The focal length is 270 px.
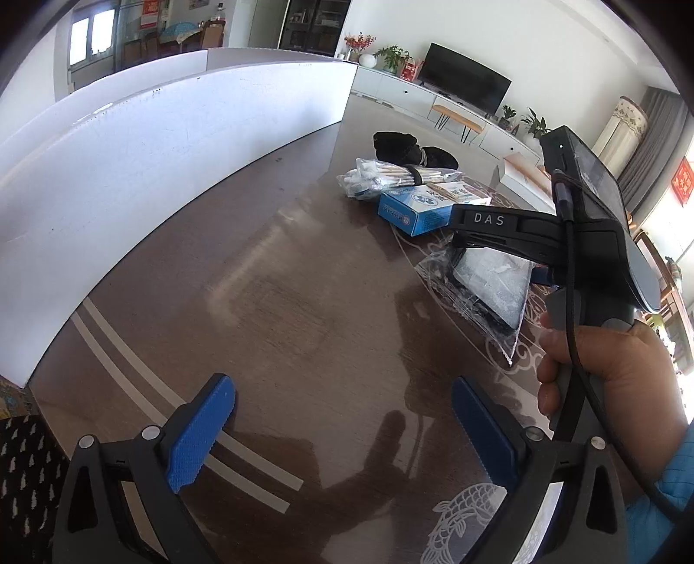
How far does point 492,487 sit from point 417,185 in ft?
0.824

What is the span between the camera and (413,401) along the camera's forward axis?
0.138 m

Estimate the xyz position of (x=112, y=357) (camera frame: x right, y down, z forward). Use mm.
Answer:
(-127, 31, 106)

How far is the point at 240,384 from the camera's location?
0.122 m

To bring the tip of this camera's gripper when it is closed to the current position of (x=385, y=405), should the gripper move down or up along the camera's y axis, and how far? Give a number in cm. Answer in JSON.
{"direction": "down", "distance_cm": 2.0}

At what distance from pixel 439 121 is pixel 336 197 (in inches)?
106.73

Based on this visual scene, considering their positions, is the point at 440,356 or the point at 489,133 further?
the point at 489,133

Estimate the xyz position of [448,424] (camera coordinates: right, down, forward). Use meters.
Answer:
(0.063, 0.071, 0.134)

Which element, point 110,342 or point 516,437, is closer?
point 516,437

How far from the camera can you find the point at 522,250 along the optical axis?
0.435 ft

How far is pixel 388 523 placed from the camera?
0.320ft

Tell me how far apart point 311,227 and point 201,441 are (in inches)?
6.31

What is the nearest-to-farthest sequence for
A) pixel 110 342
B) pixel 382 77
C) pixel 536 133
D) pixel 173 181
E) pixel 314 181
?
pixel 110 342, pixel 173 181, pixel 314 181, pixel 536 133, pixel 382 77

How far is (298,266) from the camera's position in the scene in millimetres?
171

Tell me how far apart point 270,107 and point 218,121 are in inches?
2.61

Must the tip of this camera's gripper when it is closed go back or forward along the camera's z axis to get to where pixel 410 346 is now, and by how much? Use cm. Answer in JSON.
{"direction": "forward", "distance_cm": 2.7}

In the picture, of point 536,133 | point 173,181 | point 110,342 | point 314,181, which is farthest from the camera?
point 536,133

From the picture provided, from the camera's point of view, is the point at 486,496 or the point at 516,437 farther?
the point at 486,496

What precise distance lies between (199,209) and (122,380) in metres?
0.137

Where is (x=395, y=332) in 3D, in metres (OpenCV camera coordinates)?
(0.034, 0.019, 0.160)

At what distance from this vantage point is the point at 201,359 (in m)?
0.123

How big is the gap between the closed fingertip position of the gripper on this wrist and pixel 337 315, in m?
0.038

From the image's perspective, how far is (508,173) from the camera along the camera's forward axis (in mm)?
385

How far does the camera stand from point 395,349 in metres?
0.154

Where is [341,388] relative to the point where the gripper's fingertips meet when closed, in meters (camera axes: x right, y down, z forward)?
(0.001, 0.010, 0.003)

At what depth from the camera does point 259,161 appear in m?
0.233

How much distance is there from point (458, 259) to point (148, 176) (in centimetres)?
23.3
